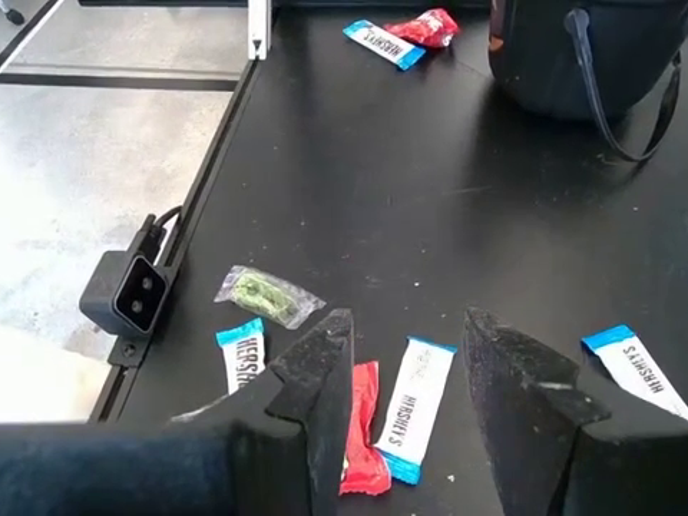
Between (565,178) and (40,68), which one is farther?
(40,68)

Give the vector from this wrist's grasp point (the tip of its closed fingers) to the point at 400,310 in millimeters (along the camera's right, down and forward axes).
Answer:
(25, 19, 222)

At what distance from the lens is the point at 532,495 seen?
72mm

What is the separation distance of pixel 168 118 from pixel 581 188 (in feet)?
5.172

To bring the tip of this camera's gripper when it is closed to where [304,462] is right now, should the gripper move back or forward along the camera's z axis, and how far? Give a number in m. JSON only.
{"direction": "back", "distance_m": 0.049}

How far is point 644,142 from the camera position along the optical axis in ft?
1.284

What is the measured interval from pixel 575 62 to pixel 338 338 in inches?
13.69

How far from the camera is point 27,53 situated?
1.963 metres

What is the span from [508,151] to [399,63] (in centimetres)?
16.1

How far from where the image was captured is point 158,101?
5.626ft

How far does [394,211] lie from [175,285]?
18.1 centimetres

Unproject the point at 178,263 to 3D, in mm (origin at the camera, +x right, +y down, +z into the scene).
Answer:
(-129, 4, 370)

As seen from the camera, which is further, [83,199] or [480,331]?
[83,199]

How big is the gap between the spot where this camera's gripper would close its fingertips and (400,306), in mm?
225

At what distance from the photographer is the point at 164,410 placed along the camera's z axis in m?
0.309

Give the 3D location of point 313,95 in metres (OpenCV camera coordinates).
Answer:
(-0.031, -0.165, 0.471)

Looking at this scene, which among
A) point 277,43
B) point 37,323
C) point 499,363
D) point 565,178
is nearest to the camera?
point 499,363

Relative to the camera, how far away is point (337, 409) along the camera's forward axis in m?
0.084

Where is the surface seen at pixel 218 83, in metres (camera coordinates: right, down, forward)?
(-0.462, -0.646, 1.739)

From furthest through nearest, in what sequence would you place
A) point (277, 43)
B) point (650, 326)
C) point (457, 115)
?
point (277, 43), point (457, 115), point (650, 326)

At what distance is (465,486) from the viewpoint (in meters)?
0.264

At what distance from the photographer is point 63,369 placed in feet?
1.095

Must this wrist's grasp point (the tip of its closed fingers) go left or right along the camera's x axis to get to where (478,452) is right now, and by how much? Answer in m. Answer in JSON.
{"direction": "right", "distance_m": 0.064}

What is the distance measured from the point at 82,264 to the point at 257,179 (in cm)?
113.9

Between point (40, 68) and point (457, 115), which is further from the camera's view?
point (40, 68)

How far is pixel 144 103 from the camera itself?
1711mm

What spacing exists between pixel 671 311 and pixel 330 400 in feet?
1.068
